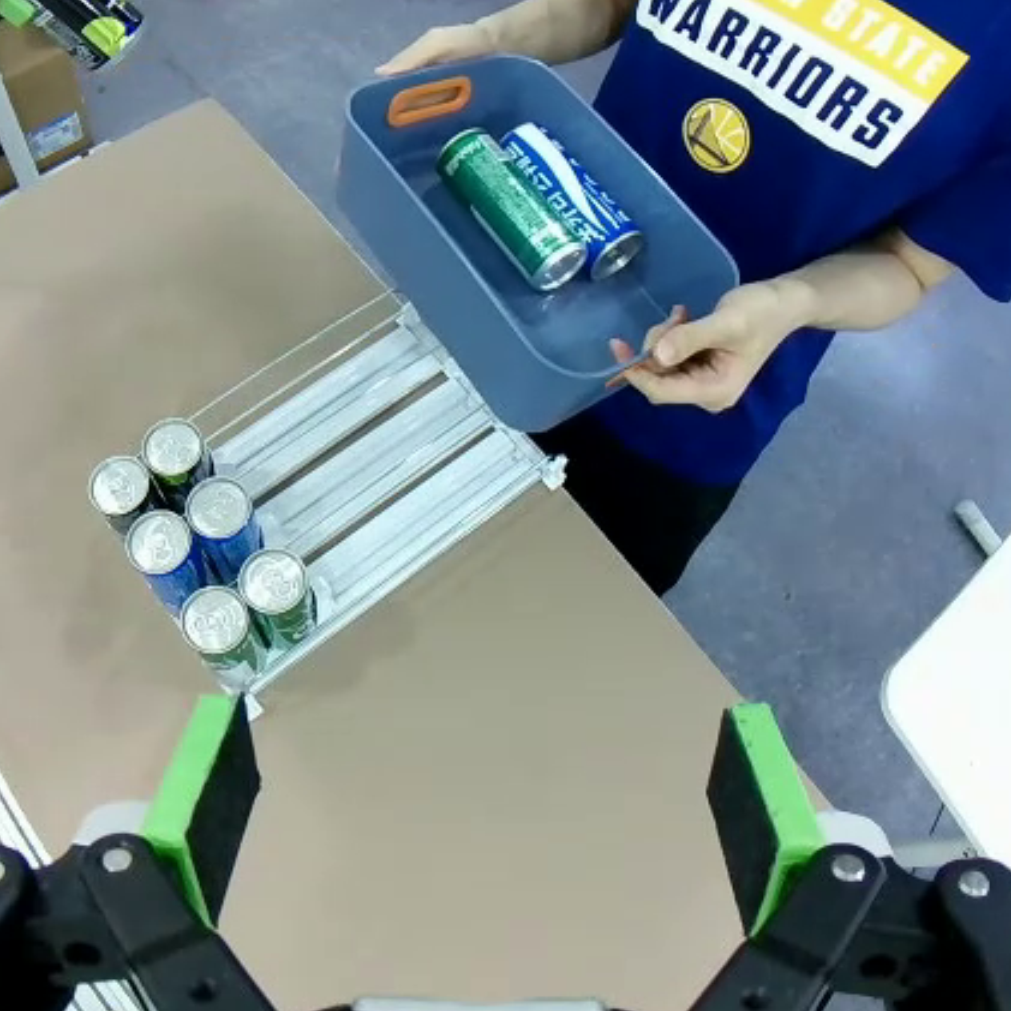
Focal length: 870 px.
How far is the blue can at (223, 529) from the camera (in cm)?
71.0
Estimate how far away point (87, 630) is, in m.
0.794
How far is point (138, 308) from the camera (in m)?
0.941
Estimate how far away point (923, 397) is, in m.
1.854
